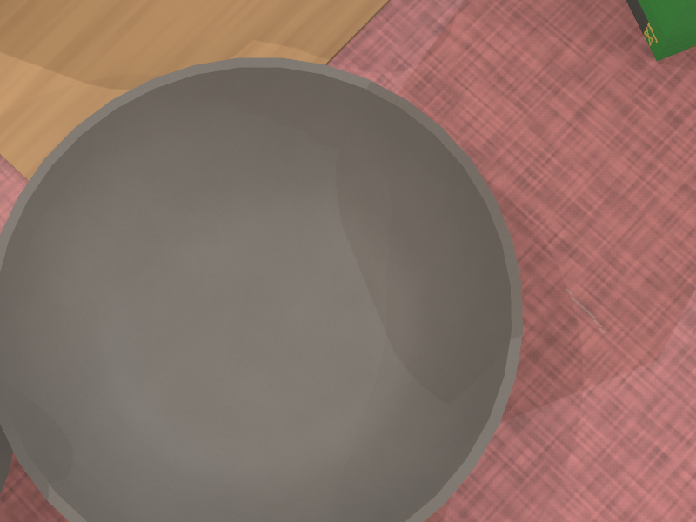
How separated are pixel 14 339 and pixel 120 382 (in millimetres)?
34

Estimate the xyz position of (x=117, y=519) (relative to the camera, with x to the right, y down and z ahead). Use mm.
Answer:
(-61, 68, 322)

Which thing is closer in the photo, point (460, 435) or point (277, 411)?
point (460, 435)

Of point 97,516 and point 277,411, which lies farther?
point 277,411

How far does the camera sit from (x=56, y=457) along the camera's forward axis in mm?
327

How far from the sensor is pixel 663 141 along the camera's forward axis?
0.372 metres

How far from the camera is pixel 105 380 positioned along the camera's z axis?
0.350 meters

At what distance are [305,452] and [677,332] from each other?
0.374 ft

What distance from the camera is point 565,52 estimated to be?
381 millimetres

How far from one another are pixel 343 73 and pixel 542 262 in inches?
3.24

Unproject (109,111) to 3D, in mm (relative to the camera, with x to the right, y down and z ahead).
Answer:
(-67, -42, 344)

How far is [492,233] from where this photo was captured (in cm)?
33.2

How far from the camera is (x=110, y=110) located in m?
0.344

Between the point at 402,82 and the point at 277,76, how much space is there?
0.163 ft

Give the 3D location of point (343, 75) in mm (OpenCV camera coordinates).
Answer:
(-1, -52, 344)

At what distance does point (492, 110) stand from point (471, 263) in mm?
60

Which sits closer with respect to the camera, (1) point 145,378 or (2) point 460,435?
(2) point 460,435

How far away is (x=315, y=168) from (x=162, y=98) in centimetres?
4.9

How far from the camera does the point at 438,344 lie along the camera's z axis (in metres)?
0.346

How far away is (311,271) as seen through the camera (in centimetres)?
36.0

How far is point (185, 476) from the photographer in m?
0.342
